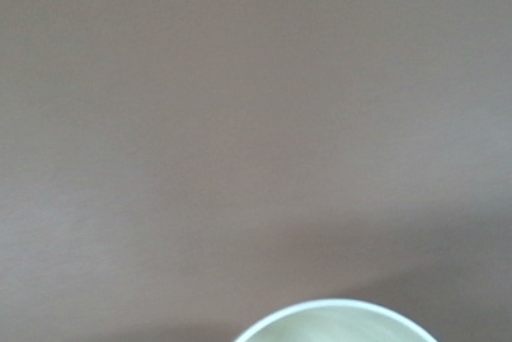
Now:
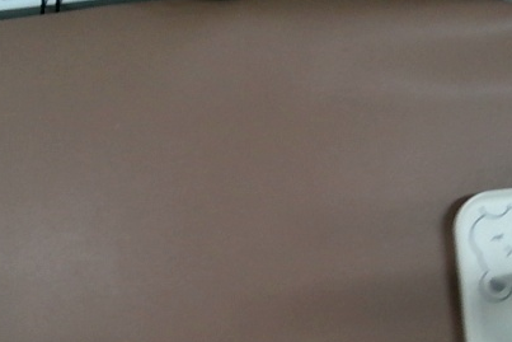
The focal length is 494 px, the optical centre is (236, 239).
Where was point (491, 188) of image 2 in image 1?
out of view
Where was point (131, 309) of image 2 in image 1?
[128, 103]
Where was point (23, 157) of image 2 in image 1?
out of view
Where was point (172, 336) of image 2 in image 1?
[205, 148]
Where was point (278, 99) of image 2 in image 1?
out of view
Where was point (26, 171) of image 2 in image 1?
out of view
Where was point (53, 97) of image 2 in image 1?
out of view
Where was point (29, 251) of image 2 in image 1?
out of view
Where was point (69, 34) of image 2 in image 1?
out of view
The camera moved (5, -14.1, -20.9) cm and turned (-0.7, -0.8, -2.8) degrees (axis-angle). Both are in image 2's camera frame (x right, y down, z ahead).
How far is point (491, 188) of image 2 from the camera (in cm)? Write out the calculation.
In image 1: out of view, so can't triangulate
Estimated depth ≈ 46.3 cm
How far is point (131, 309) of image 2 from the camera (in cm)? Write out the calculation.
In image 1: (128, 103)
Lens distortion: small
Without the rotation = (128, 103) rotated by (0.7, 0.8, 2.8) degrees = (142, 92)
Parallax in y = 92 - 309 = -217 px
Pixels from centre = 92 - 239 = -147 px
Depth = (focal length * move down - pixels from centre * move ahead) / parallax = (494 * (-14.1) - (-147) * (-20.9)) / (-217) = (-6965.4 - 3072.3) / (-217) = -10037.7 / (-217) = 46.3 cm
